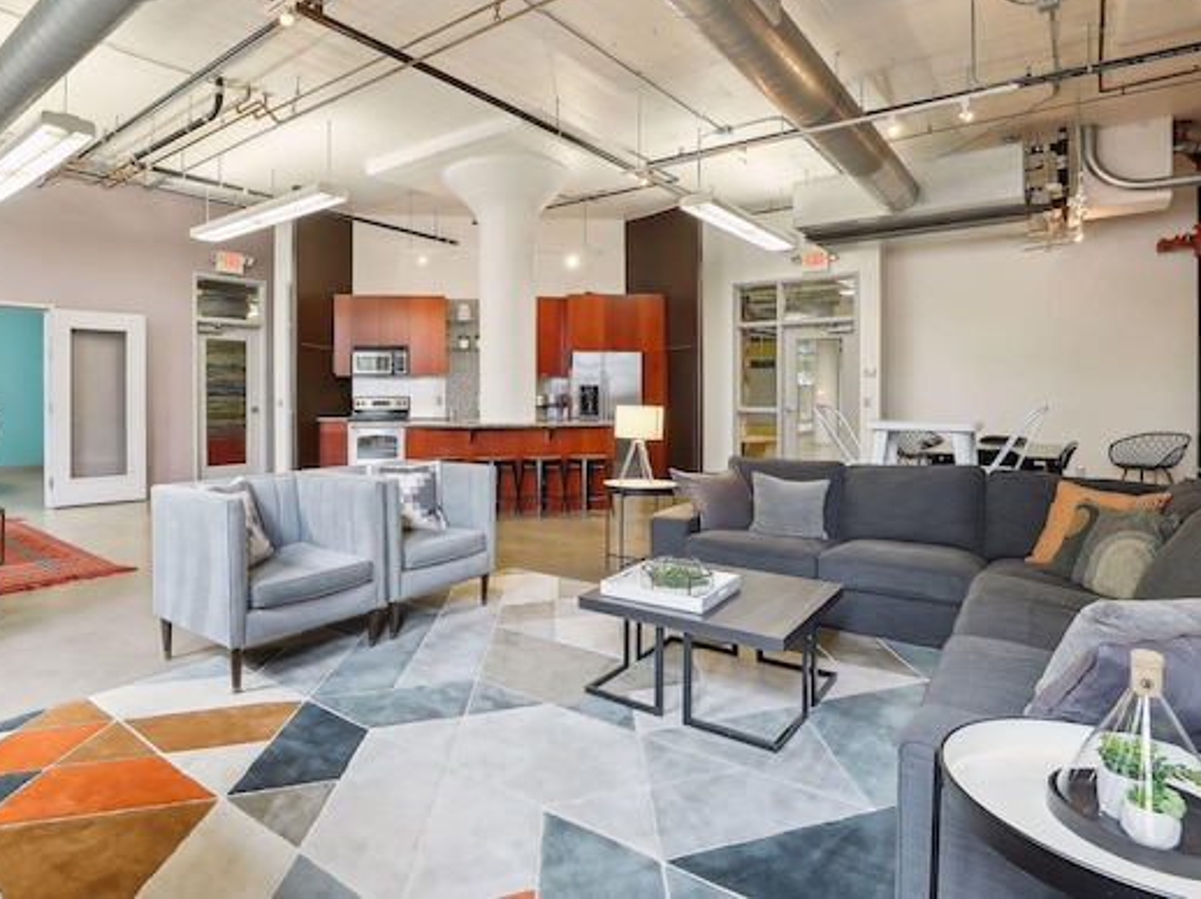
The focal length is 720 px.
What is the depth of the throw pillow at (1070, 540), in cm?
322.1
